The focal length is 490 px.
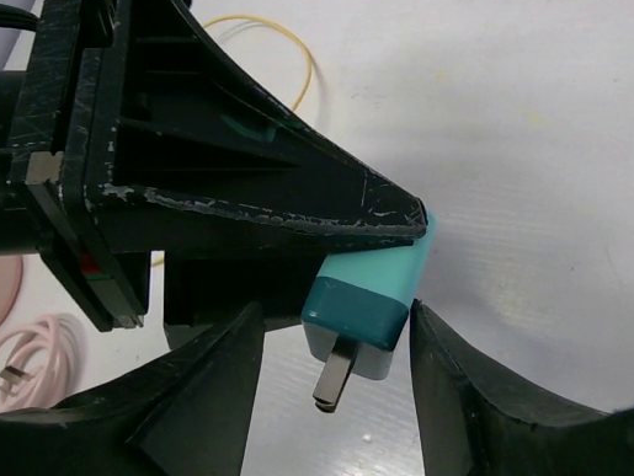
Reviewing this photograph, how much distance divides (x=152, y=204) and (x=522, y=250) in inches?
8.11

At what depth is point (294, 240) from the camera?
12.3 centimetres

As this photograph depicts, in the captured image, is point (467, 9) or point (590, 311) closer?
point (590, 311)

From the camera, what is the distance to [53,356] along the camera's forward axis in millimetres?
390

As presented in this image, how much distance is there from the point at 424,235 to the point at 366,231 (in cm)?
1.8

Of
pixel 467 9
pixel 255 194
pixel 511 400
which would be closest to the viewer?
pixel 511 400

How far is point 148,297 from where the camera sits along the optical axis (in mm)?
152

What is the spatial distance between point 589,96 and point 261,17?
0.915 ft

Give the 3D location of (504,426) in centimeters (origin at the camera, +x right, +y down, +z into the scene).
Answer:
(2.3, 2.4, 5.8)

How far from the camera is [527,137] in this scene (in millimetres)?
271

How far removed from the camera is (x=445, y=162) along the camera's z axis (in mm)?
292

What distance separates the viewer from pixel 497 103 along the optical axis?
28.7 centimetres

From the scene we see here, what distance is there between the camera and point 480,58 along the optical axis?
30.3 centimetres

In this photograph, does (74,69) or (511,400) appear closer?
(511,400)

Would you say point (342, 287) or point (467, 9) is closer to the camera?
point (342, 287)

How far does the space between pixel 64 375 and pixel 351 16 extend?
360 mm

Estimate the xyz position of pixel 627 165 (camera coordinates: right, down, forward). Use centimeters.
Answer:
(16.0, -3.8, 23.9)

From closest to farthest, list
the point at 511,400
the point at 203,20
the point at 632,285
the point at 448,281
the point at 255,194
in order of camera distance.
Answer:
the point at 511,400, the point at 255,194, the point at 632,285, the point at 448,281, the point at 203,20

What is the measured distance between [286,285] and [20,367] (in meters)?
0.378

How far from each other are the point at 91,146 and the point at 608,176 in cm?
24.1

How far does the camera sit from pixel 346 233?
0.124 m

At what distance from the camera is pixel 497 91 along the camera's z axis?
289 millimetres

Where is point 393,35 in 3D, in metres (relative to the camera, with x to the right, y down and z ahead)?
(0.054, -0.144, 0.345)
